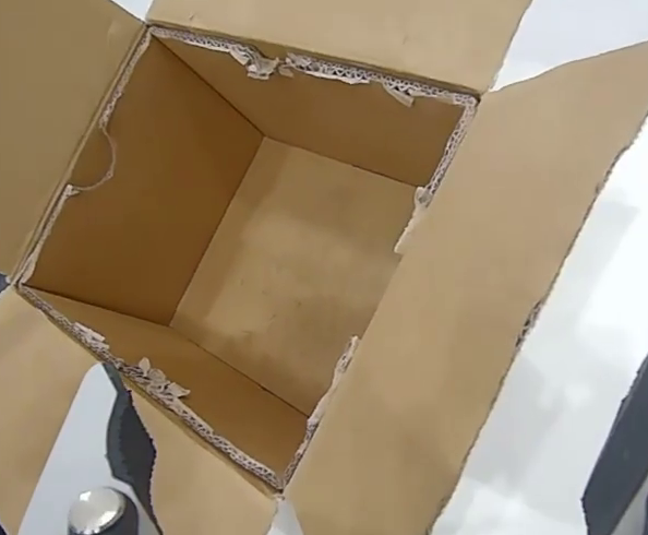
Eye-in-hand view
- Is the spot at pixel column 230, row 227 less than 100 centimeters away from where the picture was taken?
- yes
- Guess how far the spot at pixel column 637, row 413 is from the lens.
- approx. 8 centimeters
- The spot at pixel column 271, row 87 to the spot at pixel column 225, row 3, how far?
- approx. 7 centimeters
